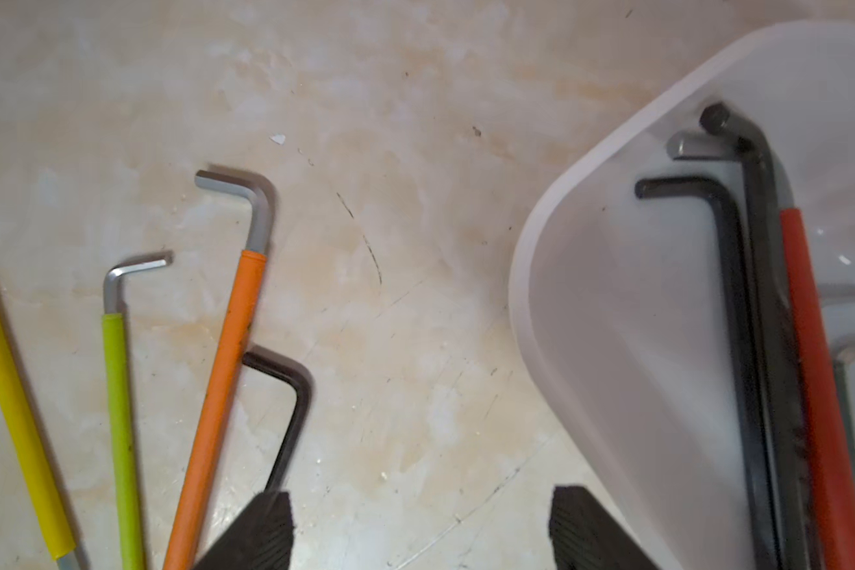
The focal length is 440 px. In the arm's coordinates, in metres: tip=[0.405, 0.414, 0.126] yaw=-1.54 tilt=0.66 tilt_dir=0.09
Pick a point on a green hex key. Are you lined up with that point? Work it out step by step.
Green hex key: pixel (118, 433)
Spot straight below the gripper: (425, 446)
Offset right in the image ~ -0.143 m
Offset up in the image ~ 0.003 m
Image right, in the arm's axes = (cos(yaw), sin(yaw)) = (cos(-1.54), sin(-1.54)) = (0.031, -1.000)
Image up, in the arm's axes = (-sin(yaw), cos(yaw)) = (1.000, 0.031)
Move = offset right * image right + offset up * image up = -0.143 * (0.031, -1.000) + 0.003 * (1.000, 0.031) = (-0.001, 0.143) m
New position = tip + move = (0.405, 0.414) + (-0.001, 0.143) = (0.404, 0.557) m
Length of the move = sqrt((-0.001)**2 + 0.143**2) = 0.143 m
Lined up (within 0.02 m)? 0.143 >= 0.02, so no
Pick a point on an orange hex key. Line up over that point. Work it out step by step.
Orange hex key: pixel (221, 406)
Spot straight below the gripper: (425, 446)
Offset right in the image ~ -0.095 m
Offset up in the image ~ 0.016 m
Image right, in the arm's axes = (cos(yaw), sin(yaw)) = (cos(-1.54), sin(-1.54)) = (0.031, -1.000)
Image up, in the arm's axes = (-sin(yaw), cos(yaw)) = (1.000, 0.031)
Move = offset right * image right + offset up * image up = -0.095 * (0.031, -1.000) + 0.016 * (1.000, 0.031) = (0.013, 0.095) m
New position = tip + move = (0.405, 0.414) + (0.013, 0.095) = (0.418, 0.509) m
Length of the move = sqrt(0.013**2 + 0.095**2) = 0.096 m
Already lined up (within 0.02 m)? 0.096 >= 0.02, so no
